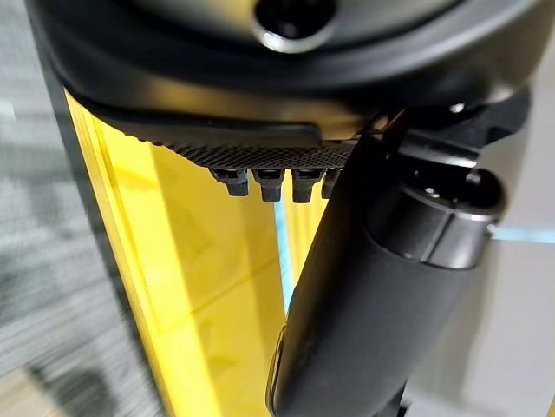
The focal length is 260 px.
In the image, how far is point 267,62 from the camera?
43 mm

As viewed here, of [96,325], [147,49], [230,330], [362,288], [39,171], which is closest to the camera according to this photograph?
[147,49]

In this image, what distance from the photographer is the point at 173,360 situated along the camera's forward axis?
56.6cm

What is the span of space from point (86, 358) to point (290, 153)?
29.35 inches

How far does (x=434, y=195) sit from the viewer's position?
0.05 m

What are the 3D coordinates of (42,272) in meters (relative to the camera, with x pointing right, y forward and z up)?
(-0.470, 0.494, -0.101)

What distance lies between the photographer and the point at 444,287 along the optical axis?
0.06 meters

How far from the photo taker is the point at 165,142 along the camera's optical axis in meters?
0.07

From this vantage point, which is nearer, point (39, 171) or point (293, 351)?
point (293, 351)

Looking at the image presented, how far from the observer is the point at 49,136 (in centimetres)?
47.3

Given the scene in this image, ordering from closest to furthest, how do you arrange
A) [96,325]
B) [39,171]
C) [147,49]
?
[147,49]
[39,171]
[96,325]

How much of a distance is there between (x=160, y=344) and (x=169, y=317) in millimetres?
54

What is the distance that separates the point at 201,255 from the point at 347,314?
1.832 ft

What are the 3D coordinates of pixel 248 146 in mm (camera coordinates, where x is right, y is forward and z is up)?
(-12, 74, 20)

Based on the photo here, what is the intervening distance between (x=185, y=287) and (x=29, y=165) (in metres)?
0.35

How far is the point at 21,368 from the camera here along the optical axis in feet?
1.58

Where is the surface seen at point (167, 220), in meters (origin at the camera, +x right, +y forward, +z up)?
(-0.233, 0.500, -0.003)

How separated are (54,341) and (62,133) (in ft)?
1.35

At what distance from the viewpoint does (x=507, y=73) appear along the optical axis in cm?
4.5

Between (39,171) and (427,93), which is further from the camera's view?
(39,171)

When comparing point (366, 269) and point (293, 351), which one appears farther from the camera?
point (293, 351)

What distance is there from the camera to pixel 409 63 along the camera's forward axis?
42 millimetres

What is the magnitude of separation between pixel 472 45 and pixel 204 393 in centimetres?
82.2
